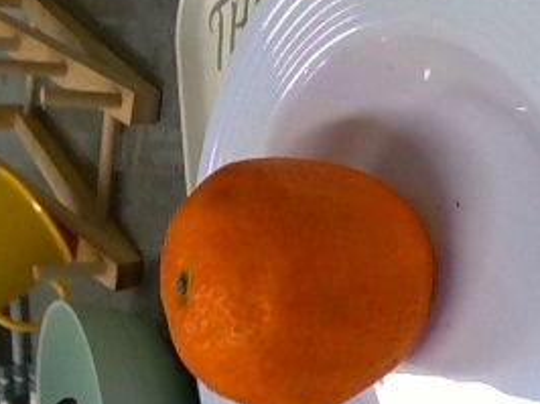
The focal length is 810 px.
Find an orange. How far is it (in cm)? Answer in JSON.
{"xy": [295, 258], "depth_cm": 20.0}
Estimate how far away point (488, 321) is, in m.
0.216
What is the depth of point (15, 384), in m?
0.869
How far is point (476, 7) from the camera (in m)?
0.185
